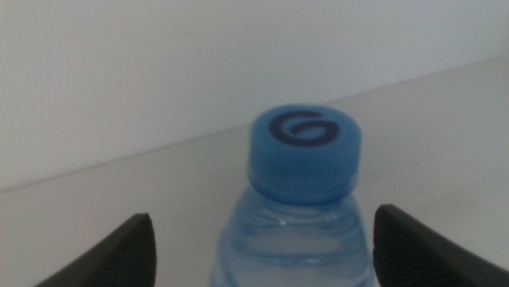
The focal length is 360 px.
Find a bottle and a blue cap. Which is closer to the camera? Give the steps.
Bottle: pixel (292, 244), depth ≈ 28.1 cm
Blue cap: pixel (305, 135), depth ≈ 40.2 cm
Comparison: 28.1 < 40.2
Closer to the camera: bottle
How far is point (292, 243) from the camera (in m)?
0.282
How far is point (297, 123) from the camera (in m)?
0.422
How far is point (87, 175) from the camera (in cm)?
34.7
